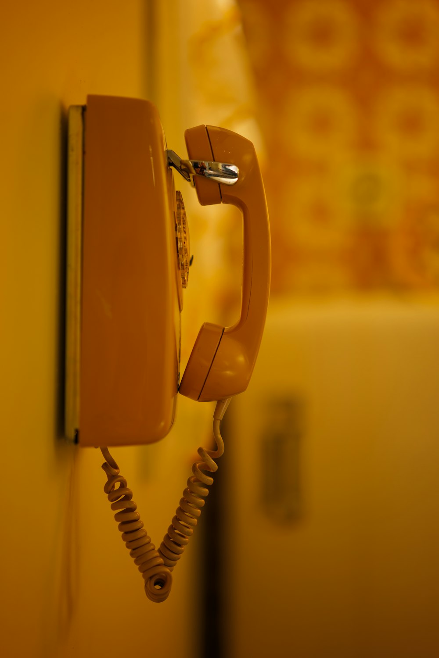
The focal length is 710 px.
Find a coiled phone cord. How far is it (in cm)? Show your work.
Location: (179, 523)
Edges: (145, 591), (218, 401)
Apparent span = √((218 − 145)² + (591 − 401)²) = 204 px
Real span ≈ 15.2 cm
Depth = focal length × real span / apparent span = 710 × 15.2 / 204 = 52.9 cm
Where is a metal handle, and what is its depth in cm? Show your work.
Location: (204, 169)
Edges: (168, 161), (237, 177)
Apparent span = √((237 − 168)² + (177 − 161)²) = 71 px
Real span ≈ 5.5 cm
Depth = focal length × real span / apparent span = 710 × 5.5 / 71 = 55.0 cm
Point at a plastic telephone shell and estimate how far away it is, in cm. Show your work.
Location: (126, 277)
Edges: (126, 98), (129, 443)
Apparent span = √((129 − 126)² + (443 − 98)²) = 345 px
Real span ≈ 22.8 cm
Depth = focal length × real span / apparent span = 710 × 22.8 / 345 = 46.9 cm
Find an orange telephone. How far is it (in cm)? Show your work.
Location: (152, 297)
Edges: (148, 103), (152, 597)
Apparent span = √((152 − 148)² + (597 − 103)²) = 494 px
Real span ≈ 33.0 cm
Depth = focal length × real span / apparent span = 710 × 33.0 / 494 = 47.4 cm
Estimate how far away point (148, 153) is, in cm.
47.3
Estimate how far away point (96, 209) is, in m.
0.462
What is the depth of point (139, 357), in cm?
47.0
